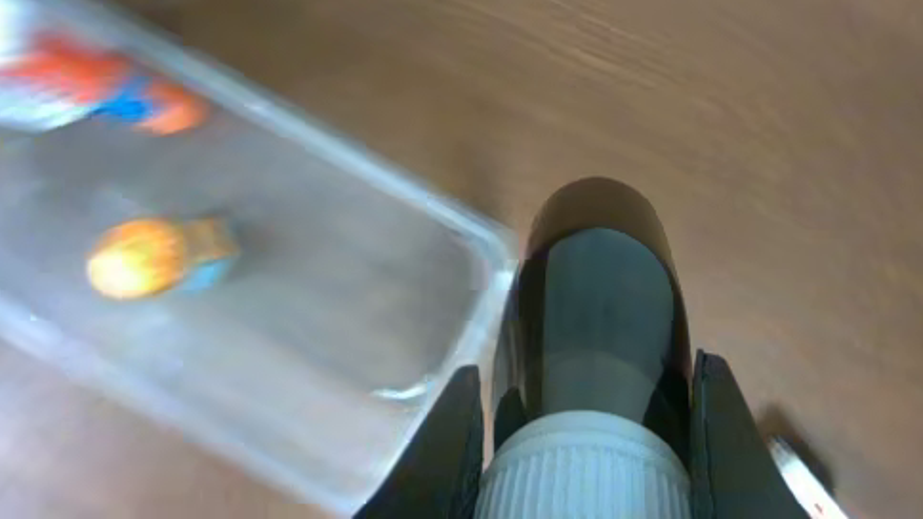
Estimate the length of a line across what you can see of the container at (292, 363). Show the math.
Actual size ≈ 19.4 cm
Opposite edges: (88, 382), (248, 84)
Size in pixels = √((248 - 88)² + (382 - 84)²) = 338 px
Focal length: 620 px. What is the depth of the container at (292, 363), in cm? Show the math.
Depth = focal length × actual size / size in pixels = 620 × 19.4 / 338 = 35.6 cm
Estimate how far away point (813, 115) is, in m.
0.37
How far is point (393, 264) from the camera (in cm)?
35.8
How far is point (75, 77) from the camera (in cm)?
28.2
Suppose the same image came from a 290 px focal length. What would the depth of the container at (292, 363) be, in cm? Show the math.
Depth = focal length × actual size / size in pixels = 290 × 19.4 / 338 = 16.6 cm
